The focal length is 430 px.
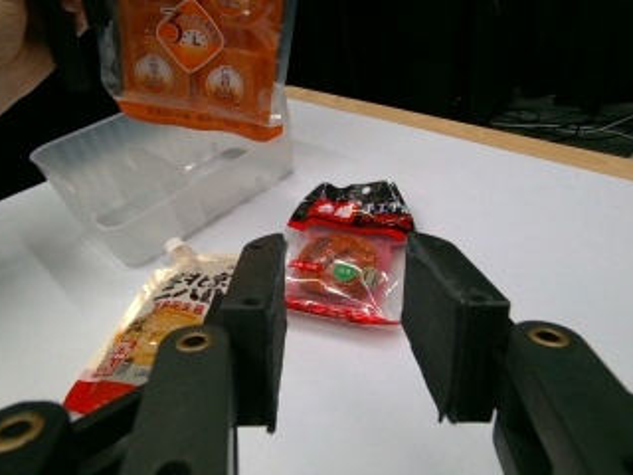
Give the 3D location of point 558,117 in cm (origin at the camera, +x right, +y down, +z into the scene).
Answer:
(107.9, -53.3, 192.1)

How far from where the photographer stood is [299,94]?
730mm

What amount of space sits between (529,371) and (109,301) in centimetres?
36.5

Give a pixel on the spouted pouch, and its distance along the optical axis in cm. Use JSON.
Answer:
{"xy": [159, 323], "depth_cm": 31.0}

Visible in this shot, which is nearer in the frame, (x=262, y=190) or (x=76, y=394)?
(x=76, y=394)

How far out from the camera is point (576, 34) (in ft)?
6.012

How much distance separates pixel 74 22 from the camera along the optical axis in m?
0.374

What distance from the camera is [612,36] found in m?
1.754

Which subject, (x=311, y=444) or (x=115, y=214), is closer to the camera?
(x=311, y=444)

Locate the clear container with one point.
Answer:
[159,189]

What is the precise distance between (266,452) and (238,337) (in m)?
0.198

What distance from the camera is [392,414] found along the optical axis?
0.247m

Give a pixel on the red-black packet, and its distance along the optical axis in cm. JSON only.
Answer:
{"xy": [347, 260], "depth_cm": 32.4}

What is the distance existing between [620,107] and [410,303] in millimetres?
2295

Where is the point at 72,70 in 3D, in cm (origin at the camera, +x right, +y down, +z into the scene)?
(-22.7, -15.6, 39.3)

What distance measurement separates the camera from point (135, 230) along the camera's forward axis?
0.366 meters

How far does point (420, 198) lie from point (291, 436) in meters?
0.252

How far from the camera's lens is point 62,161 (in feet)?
1.394

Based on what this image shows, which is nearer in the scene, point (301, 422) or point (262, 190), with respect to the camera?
point (301, 422)

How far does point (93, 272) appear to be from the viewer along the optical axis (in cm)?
39.6
